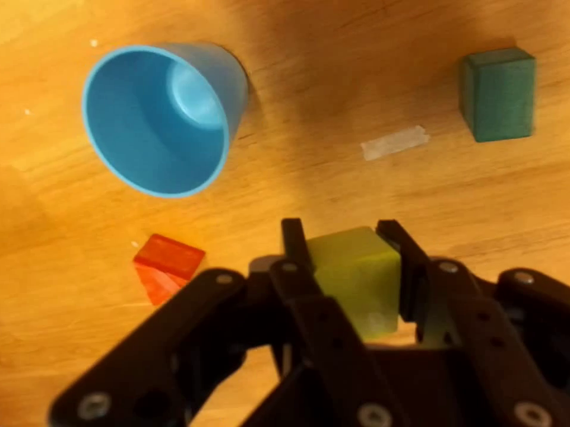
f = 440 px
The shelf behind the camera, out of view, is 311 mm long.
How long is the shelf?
311 mm
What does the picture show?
A robot-style gripper grasping a yellowish block on a wooden surface, with a blue cup and red and green blocks nearby.
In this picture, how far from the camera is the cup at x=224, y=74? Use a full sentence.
The camera is separated from the cup at x=224, y=74 by 26.6 centimeters.
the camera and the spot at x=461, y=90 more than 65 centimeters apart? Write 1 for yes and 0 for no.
0
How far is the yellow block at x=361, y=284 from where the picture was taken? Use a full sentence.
Measured from the camera, the yellow block at x=361, y=284 is 14.2 centimeters away.
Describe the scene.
A black gripper holds a yellow-green block above a wooden surface. A blue cup lies at the upper left, with a red block below it and a dark green block at the upper right. A small strip of pale tape is stuck to the surface.
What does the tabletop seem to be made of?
Wood, or a wood-look surface
